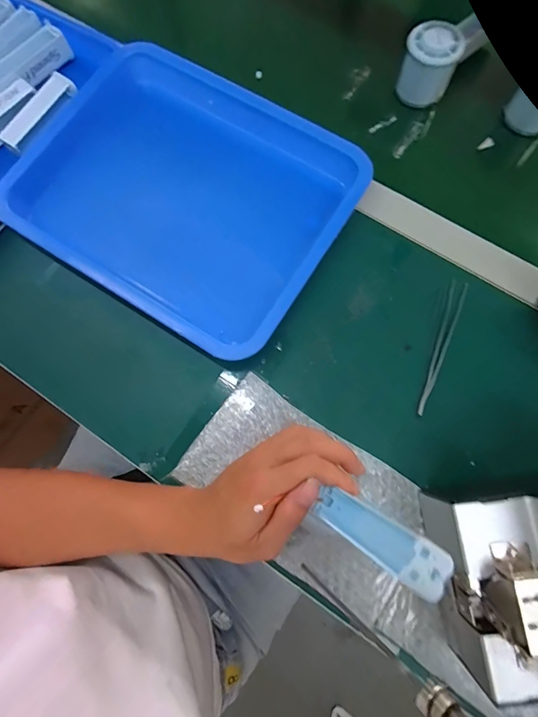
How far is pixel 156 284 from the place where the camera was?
469 millimetres

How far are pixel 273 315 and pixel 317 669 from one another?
105.7cm

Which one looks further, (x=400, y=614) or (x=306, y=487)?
(x=400, y=614)

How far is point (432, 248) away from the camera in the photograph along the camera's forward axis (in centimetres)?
39.9

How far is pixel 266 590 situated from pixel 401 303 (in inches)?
15.04

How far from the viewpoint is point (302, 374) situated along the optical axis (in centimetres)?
37.3

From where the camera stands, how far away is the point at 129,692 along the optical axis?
26.2cm

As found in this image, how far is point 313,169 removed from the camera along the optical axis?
41.0 centimetres

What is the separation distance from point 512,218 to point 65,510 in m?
0.56

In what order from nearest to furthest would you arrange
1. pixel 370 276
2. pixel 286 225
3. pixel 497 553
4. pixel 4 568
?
1. pixel 497 553
2. pixel 4 568
3. pixel 370 276
4. pixel 286 225

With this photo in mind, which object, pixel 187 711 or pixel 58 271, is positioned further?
pixel 58 271

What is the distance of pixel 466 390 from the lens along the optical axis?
44.3 centimetres

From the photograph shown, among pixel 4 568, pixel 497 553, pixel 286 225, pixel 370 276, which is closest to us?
pixel 497 553

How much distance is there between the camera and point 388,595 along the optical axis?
32.5cm

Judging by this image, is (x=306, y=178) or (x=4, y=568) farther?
(x=306, y=178)

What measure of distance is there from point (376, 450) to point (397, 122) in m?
0.38

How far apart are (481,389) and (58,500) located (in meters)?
0.45

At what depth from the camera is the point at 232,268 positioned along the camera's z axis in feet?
1.52

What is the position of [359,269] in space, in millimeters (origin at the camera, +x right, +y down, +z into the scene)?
(95, -94, 396)

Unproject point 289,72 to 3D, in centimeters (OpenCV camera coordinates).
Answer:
(5.3, -72.7, 95.5)

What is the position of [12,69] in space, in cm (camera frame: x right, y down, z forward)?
(-29.3, -33.1, 43.1)

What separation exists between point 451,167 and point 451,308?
19.0 centimetres

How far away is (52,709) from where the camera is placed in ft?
0.72
